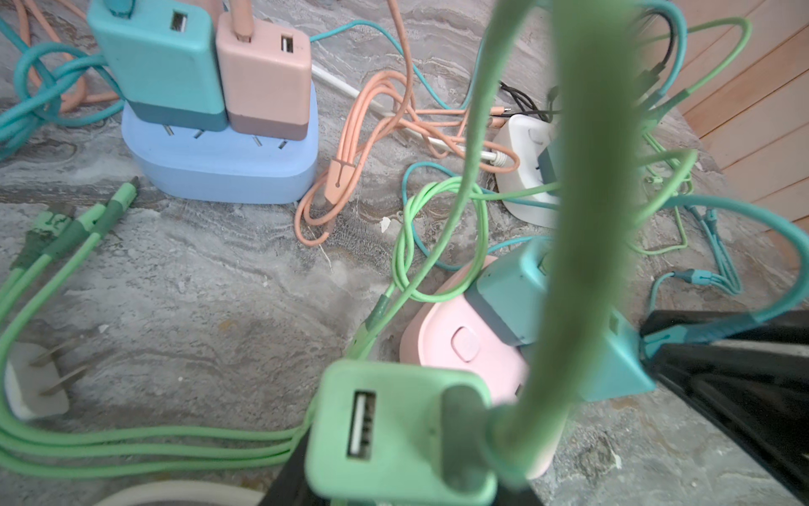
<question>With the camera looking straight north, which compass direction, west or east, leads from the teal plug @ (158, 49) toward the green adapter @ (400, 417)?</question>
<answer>east</answer>
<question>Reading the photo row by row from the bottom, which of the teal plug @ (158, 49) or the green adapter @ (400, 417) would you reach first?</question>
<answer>the green adapter</answer>
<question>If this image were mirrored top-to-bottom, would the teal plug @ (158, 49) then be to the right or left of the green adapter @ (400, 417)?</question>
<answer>left</answer>
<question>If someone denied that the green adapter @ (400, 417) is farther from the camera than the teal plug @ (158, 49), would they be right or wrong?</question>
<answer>right</answer>
